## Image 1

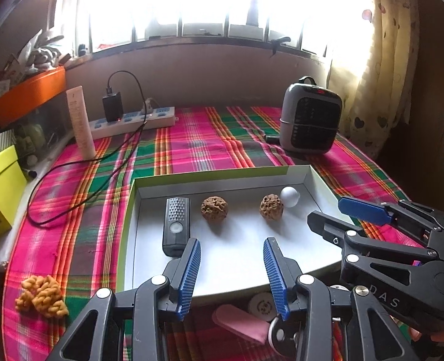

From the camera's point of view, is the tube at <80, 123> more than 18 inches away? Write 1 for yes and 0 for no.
0
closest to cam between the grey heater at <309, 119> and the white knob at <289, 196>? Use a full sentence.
Of the two, the grey heater at <309, 119> and the white knob at <289, 196>, the one nearest the camera is the white knob.
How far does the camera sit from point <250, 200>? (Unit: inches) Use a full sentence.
By my estimate, point <250, 200> is 9.6 inches from the camera.
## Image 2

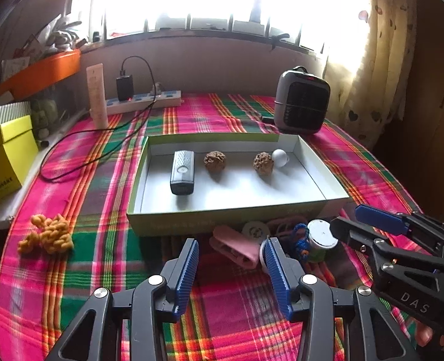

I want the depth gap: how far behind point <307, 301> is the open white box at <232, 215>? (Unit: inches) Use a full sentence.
Relative to point <307, 301>, the open white box at <232, 215> is further back by 4.2 inches.
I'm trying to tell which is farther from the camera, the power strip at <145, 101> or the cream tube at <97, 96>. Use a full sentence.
In this photo, of the power strip at <145, 101> and the cream tube at <97, 96>, the more distant one is the power strip.
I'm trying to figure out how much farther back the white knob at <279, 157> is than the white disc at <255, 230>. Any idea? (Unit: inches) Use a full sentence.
From the camera, the white knob at <279, 157> is more distant than the white disc at <255, 230> by 3.7 inches.
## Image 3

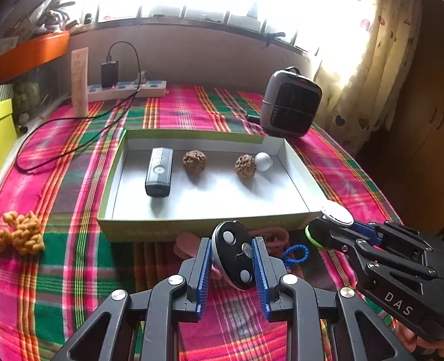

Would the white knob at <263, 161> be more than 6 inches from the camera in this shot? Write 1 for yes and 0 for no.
1
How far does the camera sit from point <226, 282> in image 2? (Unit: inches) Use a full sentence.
In camera coordinates, point <226, 282> in image 2 has a depth of 5.8 inches.
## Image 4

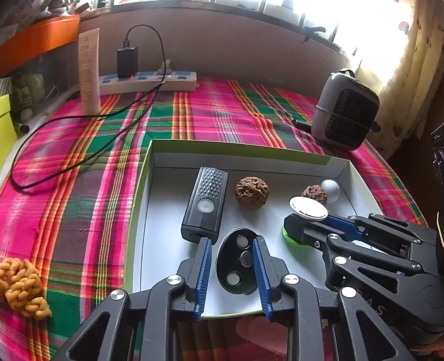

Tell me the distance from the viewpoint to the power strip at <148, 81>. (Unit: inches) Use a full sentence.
Along the camera's viewing axis, the power strip at <148, 81> is 12.7 inches out.
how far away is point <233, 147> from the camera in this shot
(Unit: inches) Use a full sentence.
Seen from the camera, point <233, 147> lies at a depth of 7.3 inches.
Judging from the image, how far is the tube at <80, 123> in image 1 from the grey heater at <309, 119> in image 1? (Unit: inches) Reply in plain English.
Straight-line distance, the tube at <80, 123> in image 1 to the grey heater at <309, 119> in image 1: 16.2 inches.
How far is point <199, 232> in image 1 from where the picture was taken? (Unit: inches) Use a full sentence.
The range from the camera to point <199, 232> in image 1 is 8.0 inches.
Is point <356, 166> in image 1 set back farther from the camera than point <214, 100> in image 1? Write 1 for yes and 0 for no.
0
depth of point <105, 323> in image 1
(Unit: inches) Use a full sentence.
Measured from the camera, point <105, 323> in image 1 is 1.8 inches away.
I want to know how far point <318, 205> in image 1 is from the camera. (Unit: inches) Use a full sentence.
Seen from the camera, point <318, 205> in image 1 lies at a depth of 9.3 inches.
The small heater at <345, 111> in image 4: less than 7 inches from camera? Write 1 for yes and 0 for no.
0
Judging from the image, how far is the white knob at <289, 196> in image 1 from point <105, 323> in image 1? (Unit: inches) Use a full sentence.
The actual distance between the white knob at <289, 196> in image 1 and point <105, 323> in image 1 is close to 8.7 inches.
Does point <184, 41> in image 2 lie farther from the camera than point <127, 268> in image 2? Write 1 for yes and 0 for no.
1
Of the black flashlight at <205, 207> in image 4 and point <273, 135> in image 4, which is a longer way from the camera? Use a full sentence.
When the black flashlight at <205, 207> in image 4 and point <273, 135> in image 4 are compared by camera distance, the farther is point <273, 135> in image 4.
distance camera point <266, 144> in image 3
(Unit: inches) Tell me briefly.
The depth of point <266, 144> in image 3 is 11.5 inches.
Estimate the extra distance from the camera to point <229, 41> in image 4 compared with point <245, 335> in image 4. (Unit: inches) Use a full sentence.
Point <229, 41> in image 4 is farther from the camera than point <245, 335> in image 4 by 13.3 inches.
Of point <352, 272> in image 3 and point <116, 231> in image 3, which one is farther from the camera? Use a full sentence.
Given point <116, 231> in image 3 and point <352, 272> in image 3, the farther one from the lens is point <352, 272> in image 3.
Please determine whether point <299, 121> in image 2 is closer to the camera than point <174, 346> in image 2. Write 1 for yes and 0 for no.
0
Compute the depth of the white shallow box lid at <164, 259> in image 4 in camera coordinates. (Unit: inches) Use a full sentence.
By my estimate, the white shallow box lid at <164, 259> in image 4 is 5.0 inches from the camera.
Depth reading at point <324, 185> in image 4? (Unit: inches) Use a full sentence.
The range from the camera to point <324, 185> in image 4 is 7.5 inches.
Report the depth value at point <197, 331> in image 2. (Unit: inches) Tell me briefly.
The depth of point <197, 331> in image 2 is 4.4 inches.
